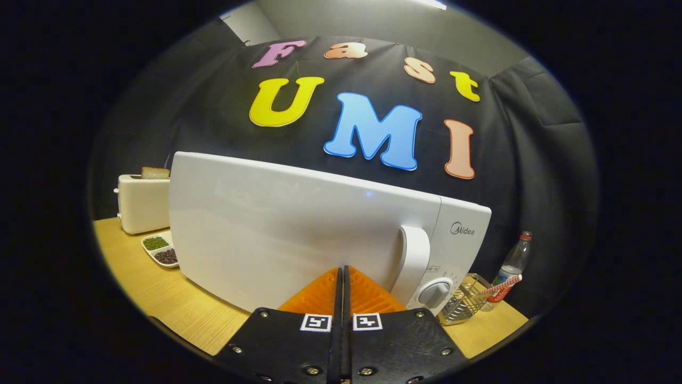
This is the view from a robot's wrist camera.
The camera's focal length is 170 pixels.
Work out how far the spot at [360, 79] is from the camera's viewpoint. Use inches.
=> 23.6in
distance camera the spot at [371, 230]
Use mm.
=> 138mm
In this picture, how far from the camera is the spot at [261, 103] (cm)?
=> 59.0cm
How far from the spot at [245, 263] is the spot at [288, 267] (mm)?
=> 50mm
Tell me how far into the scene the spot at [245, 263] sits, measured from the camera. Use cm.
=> 14.6cm
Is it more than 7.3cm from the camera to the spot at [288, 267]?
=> yes
